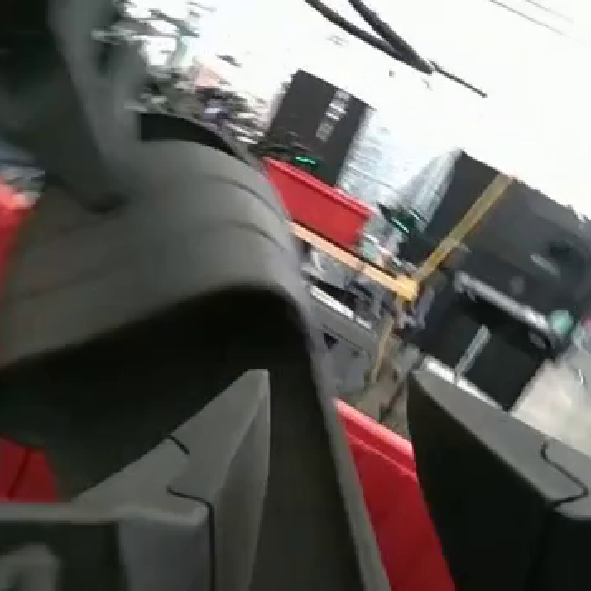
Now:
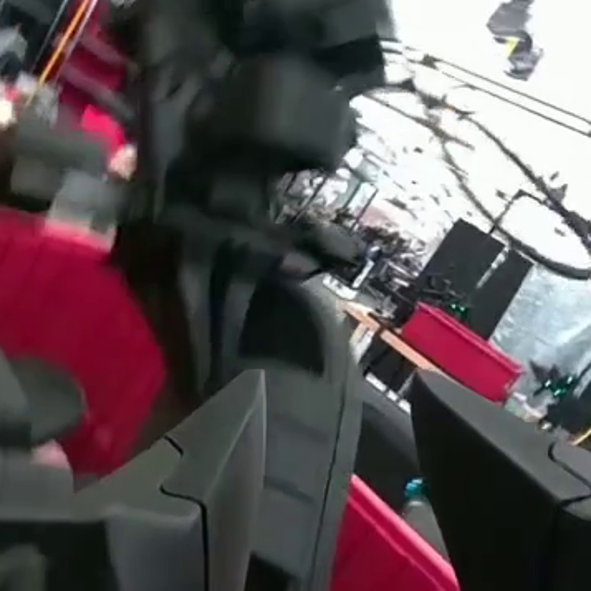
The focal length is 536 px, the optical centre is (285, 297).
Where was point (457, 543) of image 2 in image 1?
on the gripper
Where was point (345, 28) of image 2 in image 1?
out of view
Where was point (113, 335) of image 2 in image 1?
out of view
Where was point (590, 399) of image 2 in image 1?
[432, 233]
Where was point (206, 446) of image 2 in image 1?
on the gripper
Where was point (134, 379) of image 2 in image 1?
out of view
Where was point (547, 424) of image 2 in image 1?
[398, 262]
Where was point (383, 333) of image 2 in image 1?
hidden
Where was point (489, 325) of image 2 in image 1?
[334, 172]
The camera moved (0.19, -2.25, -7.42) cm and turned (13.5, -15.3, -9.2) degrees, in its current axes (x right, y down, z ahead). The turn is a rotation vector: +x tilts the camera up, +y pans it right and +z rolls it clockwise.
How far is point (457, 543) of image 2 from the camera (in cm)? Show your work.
Match in image 1: it moves with the camera, so can't triangulate
Depth ≈ 8.3 cm
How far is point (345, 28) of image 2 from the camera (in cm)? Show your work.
Match in image 1: out of view, so can't triangulate
Depth ≈ 24.8 cm
